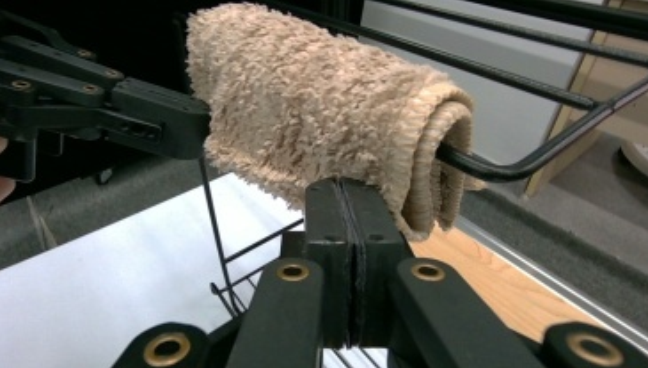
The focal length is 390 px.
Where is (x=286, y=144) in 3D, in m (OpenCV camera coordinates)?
(-0.012, -0.013, 0.126)

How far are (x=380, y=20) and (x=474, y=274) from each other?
139.0 cm

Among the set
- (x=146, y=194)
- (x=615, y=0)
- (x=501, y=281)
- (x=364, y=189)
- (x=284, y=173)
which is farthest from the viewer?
(x=146, y=194)

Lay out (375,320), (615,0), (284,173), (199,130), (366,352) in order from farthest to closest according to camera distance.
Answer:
(615,0) → (366,352) → (199,130) → (284,173) → (375,320)

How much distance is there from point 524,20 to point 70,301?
132.4 cm

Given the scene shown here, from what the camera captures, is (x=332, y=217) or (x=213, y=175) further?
(x=213, y=175)

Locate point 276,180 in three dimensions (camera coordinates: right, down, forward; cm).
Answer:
(-1.6, -0.1, 12.8)

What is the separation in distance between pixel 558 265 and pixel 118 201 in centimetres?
150.1

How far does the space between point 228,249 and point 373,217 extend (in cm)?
35.5

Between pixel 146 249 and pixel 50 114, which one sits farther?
pixel 146 249

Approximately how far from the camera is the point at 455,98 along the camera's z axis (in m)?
0.101

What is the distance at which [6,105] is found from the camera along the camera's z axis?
12.5 centimetres

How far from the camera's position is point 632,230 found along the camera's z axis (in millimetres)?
1305

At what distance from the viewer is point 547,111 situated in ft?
4.076

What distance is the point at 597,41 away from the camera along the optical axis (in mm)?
1088

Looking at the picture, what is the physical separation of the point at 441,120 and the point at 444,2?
4.768ft

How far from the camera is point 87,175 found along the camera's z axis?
1384 mm

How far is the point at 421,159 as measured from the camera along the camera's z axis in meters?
0.096

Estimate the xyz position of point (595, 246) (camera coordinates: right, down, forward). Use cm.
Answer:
(85.4, 19.6, 125.1)

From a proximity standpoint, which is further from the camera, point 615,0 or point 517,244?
point 517,244

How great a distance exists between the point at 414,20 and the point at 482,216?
29.98 inches

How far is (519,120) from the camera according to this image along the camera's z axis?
1.325 meters

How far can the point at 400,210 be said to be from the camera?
0.101m
